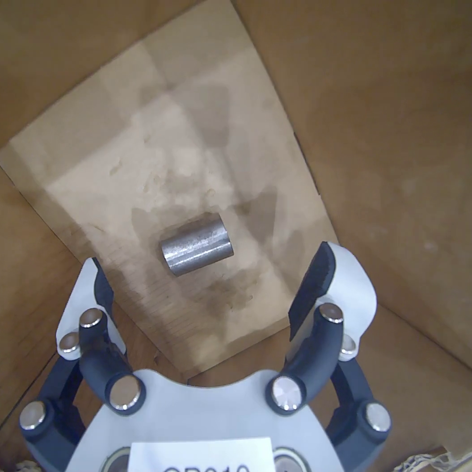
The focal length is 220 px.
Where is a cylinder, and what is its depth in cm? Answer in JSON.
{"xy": [195, 248], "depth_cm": 16.5}
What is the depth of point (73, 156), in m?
0.169
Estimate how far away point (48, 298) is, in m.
0.149
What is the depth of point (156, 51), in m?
0.156
